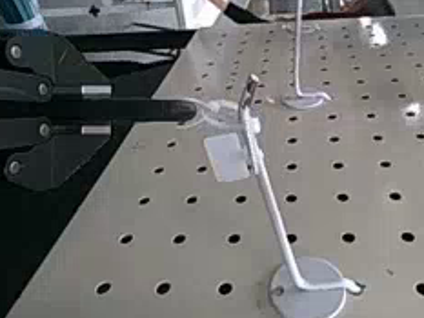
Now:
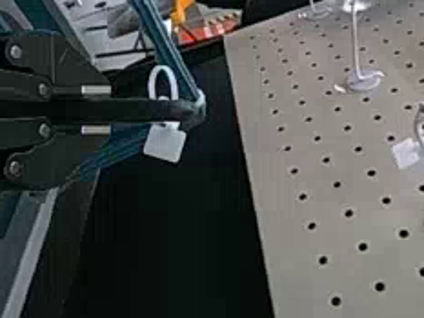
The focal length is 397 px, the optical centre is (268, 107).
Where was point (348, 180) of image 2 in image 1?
[208, 199]
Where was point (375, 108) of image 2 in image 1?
[297, 130]
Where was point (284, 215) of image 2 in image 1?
[108, 217]
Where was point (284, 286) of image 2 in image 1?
[33, 306]
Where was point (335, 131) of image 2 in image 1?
hidden
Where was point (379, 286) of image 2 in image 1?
out of view
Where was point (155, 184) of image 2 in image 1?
hidden
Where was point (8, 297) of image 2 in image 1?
out of view
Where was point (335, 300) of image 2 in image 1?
out of view
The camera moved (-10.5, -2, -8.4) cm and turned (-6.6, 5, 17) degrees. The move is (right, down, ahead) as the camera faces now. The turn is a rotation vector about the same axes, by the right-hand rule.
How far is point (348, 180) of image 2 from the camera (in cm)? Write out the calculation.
Match in image 1: (208, 199)
Lens distortion: small
Corrected for the turn = (208, 199) rotated by (6.6, -5, -17) degrees = (197, 172)
Disparity in x = 197 - 348 = -151 px
Pixels from centre = 197 - 268 = -71 px
Depth = (focal length × move right - pixels from centre × move ahead) / disparity = (397 × (-10.5) - (-71) × (-8.4)) / (-151) = (-4168.5 - 596.4) / (-151) = -4764.9 / (-151) = 31.6 cm
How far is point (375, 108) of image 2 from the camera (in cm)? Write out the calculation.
Match in image 1: (297, 130)
Lens distortion: small
Corrected for the turn = (297, 130) rotated by (6.6, -5, -17) degrees = (261, 80)
Disparity in x = 261 - 375 = -114 px
Pixels from centre = 261 - 268 = -7 px
Depth = (focal length × move right - pixels from centre × move ahead) / disparity = (397 × (-10.5) - (-7) × (-8.4)) / (-114) = (-4168.5 - 58.8) / (-114) = -4227.3 / (-114) = 37.1 cm
